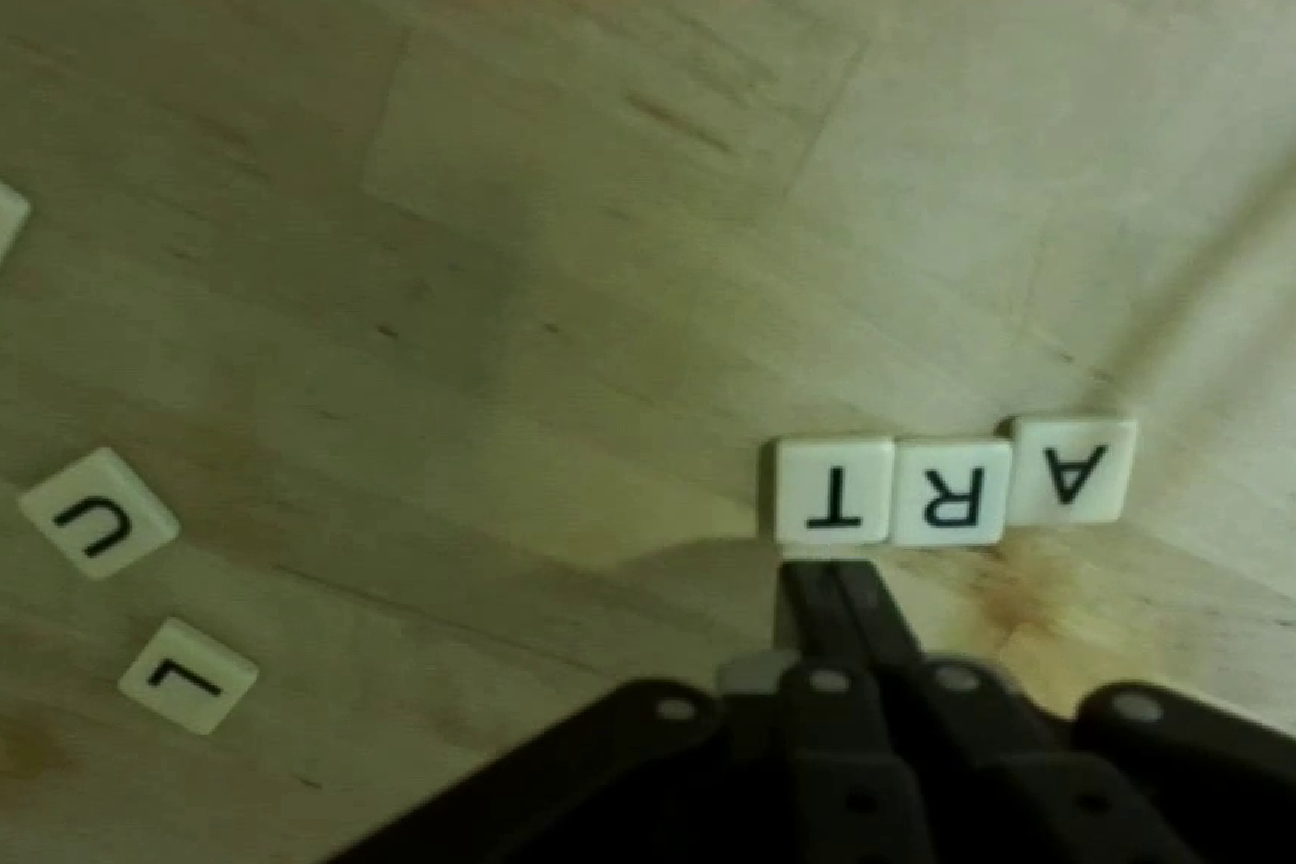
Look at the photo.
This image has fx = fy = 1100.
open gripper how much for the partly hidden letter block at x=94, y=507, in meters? 0.018 meters
